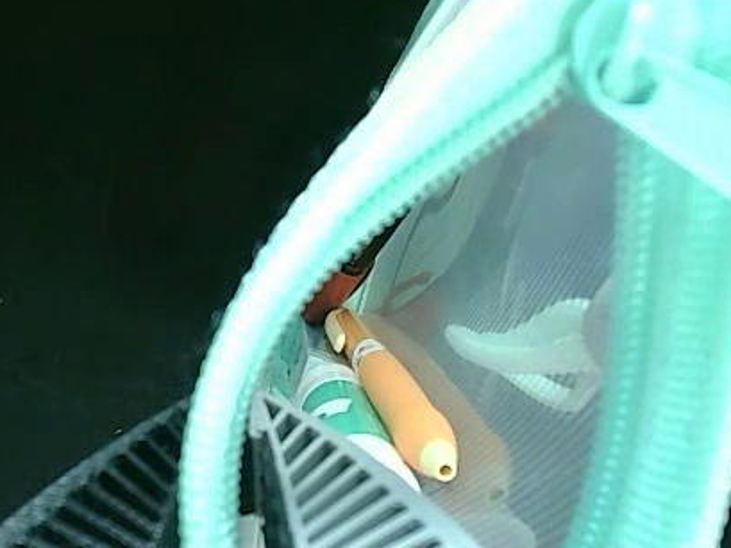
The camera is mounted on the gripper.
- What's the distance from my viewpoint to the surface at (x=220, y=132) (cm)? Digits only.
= 22
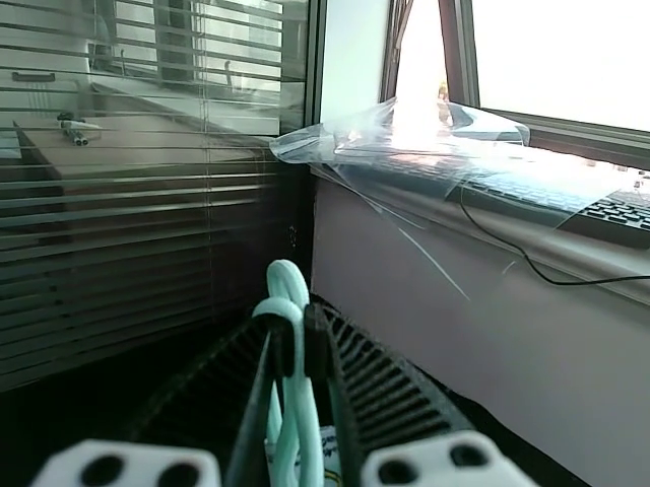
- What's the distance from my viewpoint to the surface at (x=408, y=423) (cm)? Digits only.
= 9
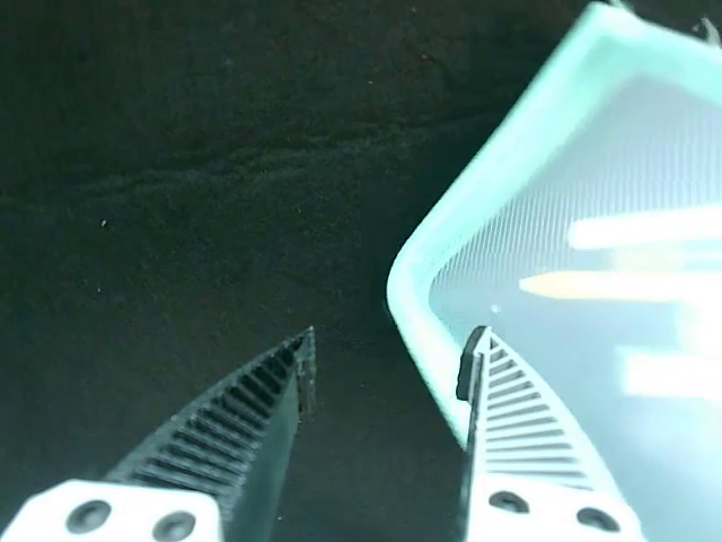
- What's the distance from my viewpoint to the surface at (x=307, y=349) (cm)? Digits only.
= 13
